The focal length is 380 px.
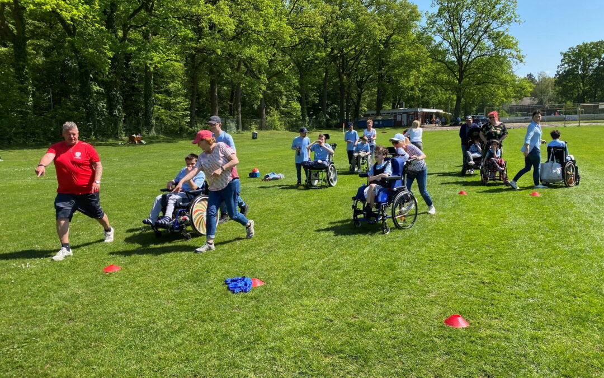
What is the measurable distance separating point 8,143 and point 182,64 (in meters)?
16.4

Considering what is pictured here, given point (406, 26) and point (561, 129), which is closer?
point (561, 129)

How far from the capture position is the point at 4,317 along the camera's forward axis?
425cm

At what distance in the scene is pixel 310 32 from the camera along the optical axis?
47469mm

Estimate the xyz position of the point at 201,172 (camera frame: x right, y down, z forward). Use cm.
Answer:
(-199, -32, 756)

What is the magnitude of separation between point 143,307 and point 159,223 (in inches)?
98.6

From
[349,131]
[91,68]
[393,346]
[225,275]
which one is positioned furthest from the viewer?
[91,68]

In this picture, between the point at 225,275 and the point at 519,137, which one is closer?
the point at 225,275

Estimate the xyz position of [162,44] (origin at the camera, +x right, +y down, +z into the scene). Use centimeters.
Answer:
(-1130, -1169, 3112)

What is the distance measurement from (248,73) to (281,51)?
8.55 m

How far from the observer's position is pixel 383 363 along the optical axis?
10.7ft

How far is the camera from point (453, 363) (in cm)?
325

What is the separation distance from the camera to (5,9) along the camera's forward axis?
29.9m

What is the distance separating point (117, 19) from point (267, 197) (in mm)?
29641

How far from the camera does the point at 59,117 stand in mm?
32406

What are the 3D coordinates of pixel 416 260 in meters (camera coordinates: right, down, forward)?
(1.67, 1.04, 5.59)

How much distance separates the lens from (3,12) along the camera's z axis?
2919 cm

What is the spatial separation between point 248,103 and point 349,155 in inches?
1764

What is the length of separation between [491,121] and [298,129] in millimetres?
40511

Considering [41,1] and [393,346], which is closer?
[393,346]

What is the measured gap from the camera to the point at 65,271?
18.4 feet

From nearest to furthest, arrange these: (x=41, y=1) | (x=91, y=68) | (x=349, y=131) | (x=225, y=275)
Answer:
1. (x=225, y=275)
2. (x=349, y=131)
3. (x=41, y=1)
4. (x=91, y=68)

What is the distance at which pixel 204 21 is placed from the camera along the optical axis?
3325cm
